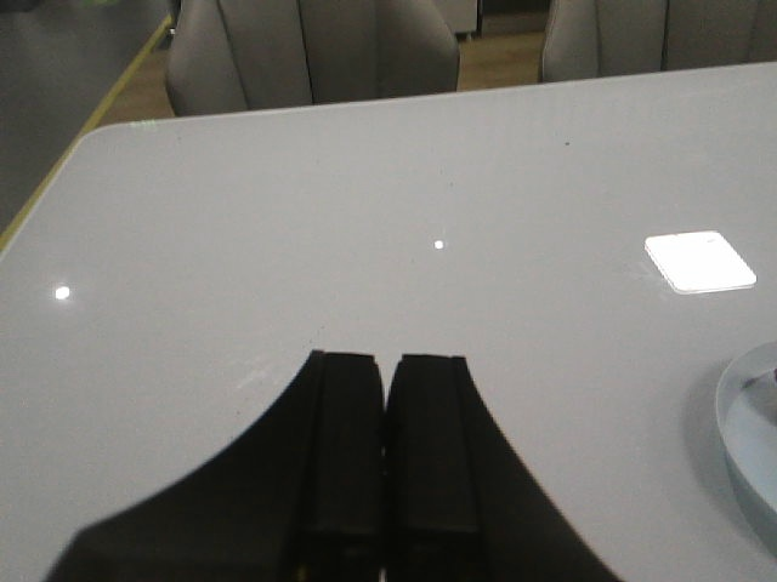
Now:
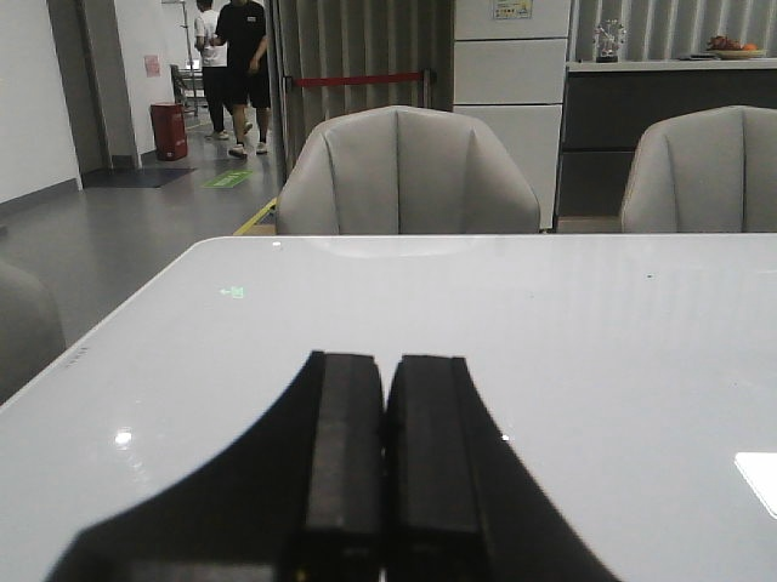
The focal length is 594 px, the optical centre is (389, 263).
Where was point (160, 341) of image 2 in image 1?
[65, 284]
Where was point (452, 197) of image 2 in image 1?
[364, 41]
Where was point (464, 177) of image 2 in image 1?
[375, 17]
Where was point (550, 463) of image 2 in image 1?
hidden
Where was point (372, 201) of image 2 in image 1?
[275, 54]
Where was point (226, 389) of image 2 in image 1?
[145, 342]
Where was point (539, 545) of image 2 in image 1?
on the gripper
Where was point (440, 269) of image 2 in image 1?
[356, 152]
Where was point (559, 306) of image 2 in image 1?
[478, 192]
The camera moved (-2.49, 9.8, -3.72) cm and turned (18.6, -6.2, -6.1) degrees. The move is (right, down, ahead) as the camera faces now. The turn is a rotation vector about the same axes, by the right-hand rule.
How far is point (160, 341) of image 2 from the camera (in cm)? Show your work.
Same point in image 1: (65, 284)
Lens distortion: small
Corrected for the turn = (65, 284) rotated by (-18.6, 6.2, 6.1) degrees = (118, 447)
Shift in y = 447 - 341 = 106 px
Pixels from centre = 447 - 263 = 184 px
Depth = (focal length * move down - pixels from centre * move ahead) / shift = (594 * 9.8 - 184 * (-3.72)) / 106 = (5821.2 - (-684.48)) / 106 = 6505.68 / 106 = 61.4 cm
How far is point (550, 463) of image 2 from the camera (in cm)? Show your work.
Same point in image 1: hidden, so can't triangulate
Depth: about 40.8 cm
